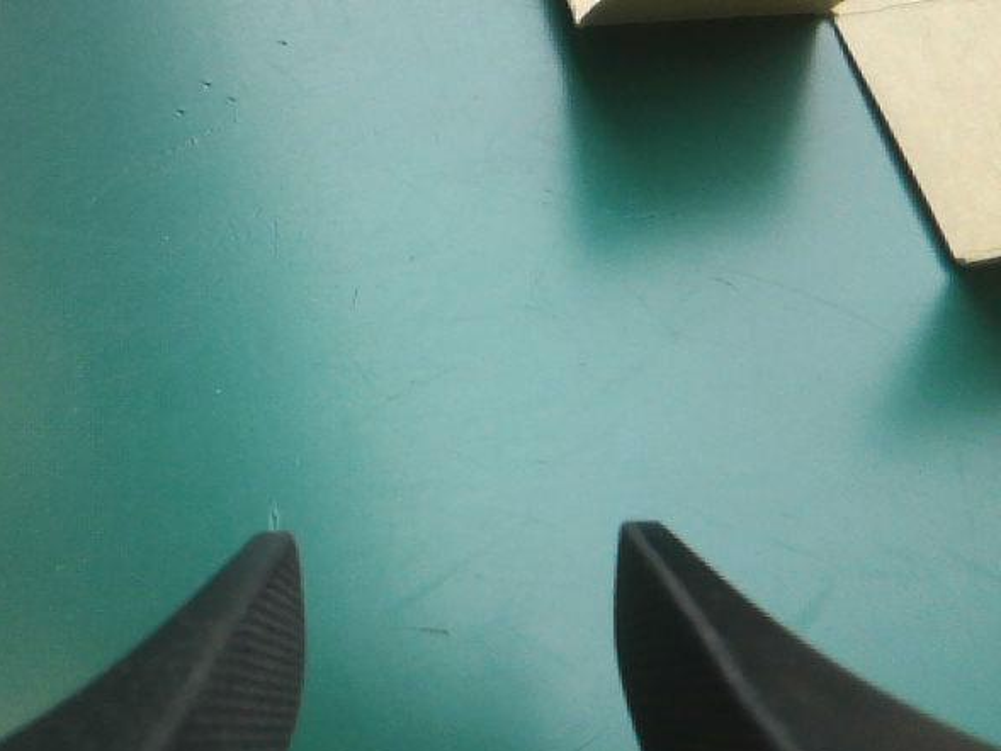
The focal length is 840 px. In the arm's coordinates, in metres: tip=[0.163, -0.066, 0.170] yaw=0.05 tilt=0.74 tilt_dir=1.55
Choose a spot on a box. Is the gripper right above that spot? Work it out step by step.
Box: at (933, 102)
Where the gripper would land: (434, 638)
Error right in the picture: about 0.170 m
Error up in the picture: about 0.167 m
Picture right, in the arm's axes = (cos(yaw), sin(yaw)) = (cos(0.05), sin(0.05)) = (0.999, 0.050)
Picture up, in the arm's axes = (-sin(yaw), cos(yaw)) = (-0.050, 0.999)
Move = error right * picture right + error up * picture up = 0.170 * (0.999, 0.050) + 0.167 * (-0.050, 0.999) = (0.161, 0.175) m
New position = tip + move = (0.163, -0.066) + (0.161, 0.175) = (0.324, 0.109) m
Length of the move = sqrt(0.161^2 + 0.175^2) = 0.238 m
Lined up (within 0.02 m)? 0.238 >= 0.02, so no
